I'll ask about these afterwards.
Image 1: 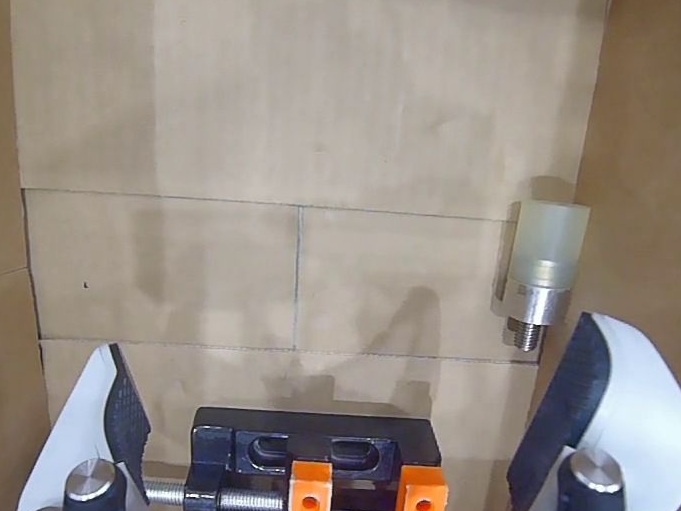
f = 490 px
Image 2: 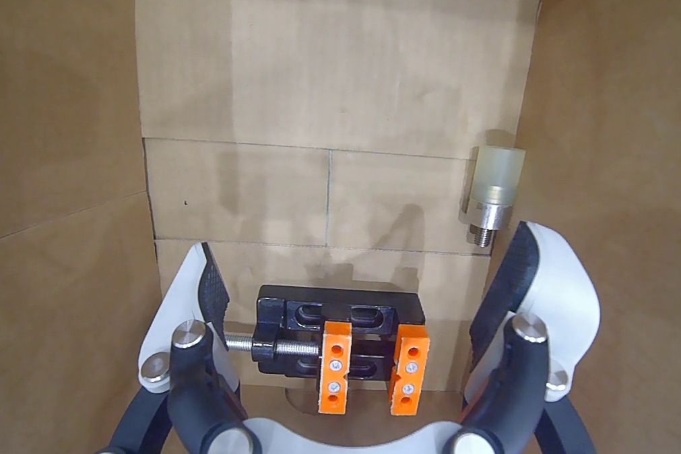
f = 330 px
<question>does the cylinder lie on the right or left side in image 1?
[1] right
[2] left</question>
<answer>[1] right</answer>
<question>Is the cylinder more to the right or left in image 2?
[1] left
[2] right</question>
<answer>[2] right</answer>
